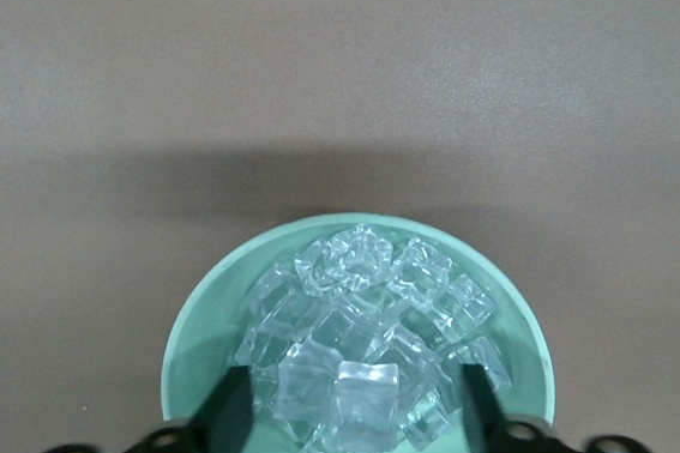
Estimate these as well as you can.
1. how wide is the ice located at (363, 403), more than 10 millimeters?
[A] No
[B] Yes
[B]
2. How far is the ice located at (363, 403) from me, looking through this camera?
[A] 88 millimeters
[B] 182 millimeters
[B]
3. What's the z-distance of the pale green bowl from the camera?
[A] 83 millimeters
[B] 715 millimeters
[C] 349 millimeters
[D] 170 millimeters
[D]
